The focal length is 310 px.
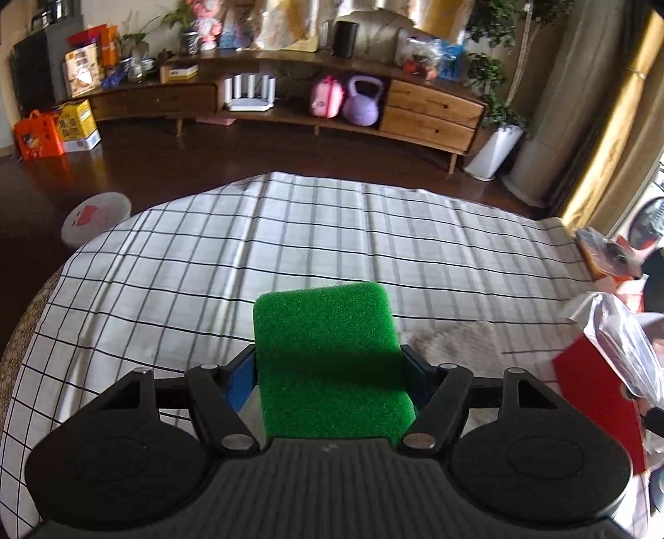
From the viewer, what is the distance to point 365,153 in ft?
5.185

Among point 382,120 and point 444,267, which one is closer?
point 444,267

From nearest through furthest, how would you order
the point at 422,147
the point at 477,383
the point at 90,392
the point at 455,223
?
the point at 477,383
the point at 90,392
the point at 455,223
the point at 422,147

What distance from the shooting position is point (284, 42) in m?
1.268

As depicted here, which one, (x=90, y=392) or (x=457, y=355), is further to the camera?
(x=457, y=355)

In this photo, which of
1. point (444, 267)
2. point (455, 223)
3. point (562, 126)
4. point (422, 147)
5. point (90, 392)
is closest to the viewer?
point (90, 392)

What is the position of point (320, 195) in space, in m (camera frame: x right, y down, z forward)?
(-0.013, -0.126, 0.480)

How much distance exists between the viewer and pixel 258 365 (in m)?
0.131

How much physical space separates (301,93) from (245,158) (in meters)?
0.549

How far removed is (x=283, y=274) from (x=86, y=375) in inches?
10.40

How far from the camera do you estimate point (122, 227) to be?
0.385 m

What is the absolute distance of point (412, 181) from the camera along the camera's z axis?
4.906 feet

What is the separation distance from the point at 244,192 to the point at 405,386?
0.411 meters

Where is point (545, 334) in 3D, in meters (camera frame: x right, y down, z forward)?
(0.314, 0.086, 0.367)

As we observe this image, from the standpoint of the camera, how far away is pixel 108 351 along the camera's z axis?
0.266 metres

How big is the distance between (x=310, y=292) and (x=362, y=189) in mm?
399

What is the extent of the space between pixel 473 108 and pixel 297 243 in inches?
55.40

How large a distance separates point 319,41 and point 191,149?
0.901 metres

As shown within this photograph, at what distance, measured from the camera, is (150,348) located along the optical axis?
0.283 m

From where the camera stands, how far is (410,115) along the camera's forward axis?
53.31 inches

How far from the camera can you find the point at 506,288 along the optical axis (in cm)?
41.5

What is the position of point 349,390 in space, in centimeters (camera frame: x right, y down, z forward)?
(0.9, 4.9, 12.8)

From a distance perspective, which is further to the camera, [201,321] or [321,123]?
[321,123]
